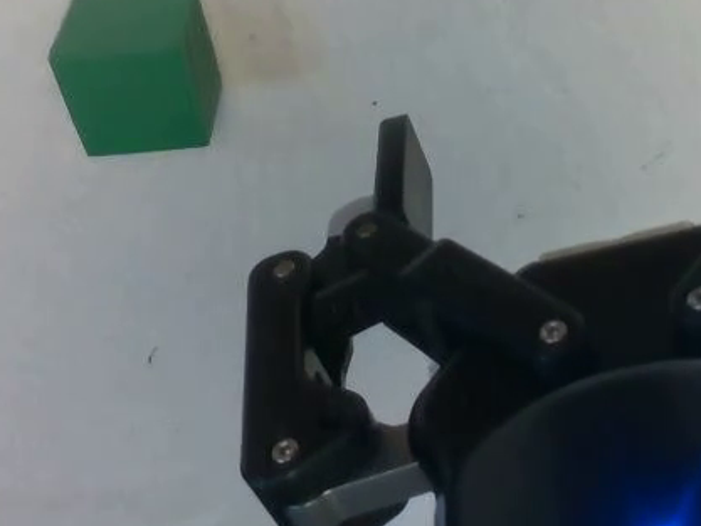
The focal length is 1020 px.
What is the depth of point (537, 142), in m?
0.49
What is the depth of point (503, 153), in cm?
49.8
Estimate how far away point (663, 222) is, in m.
0.54
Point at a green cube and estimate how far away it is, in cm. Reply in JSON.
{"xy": [133, 63], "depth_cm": 39.3}
